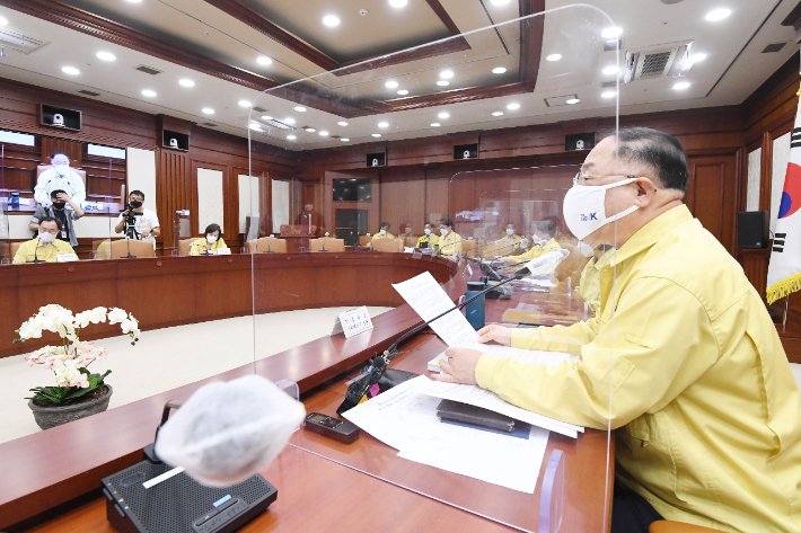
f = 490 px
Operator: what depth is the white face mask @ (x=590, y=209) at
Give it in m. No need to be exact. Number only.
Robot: 0.8
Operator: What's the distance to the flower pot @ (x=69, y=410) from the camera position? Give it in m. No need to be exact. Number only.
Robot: 1.9
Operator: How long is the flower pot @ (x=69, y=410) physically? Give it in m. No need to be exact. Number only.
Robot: 0.3
